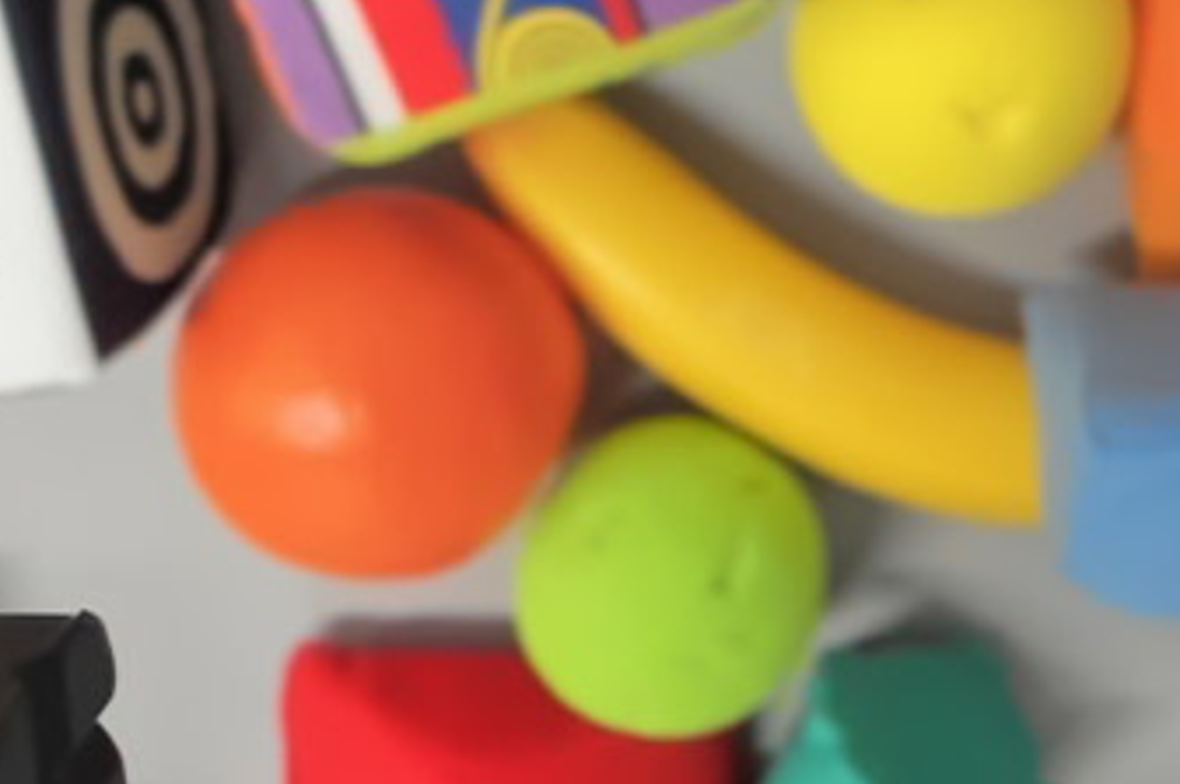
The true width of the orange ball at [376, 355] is 64 mm.
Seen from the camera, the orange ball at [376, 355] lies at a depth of 305 mm.
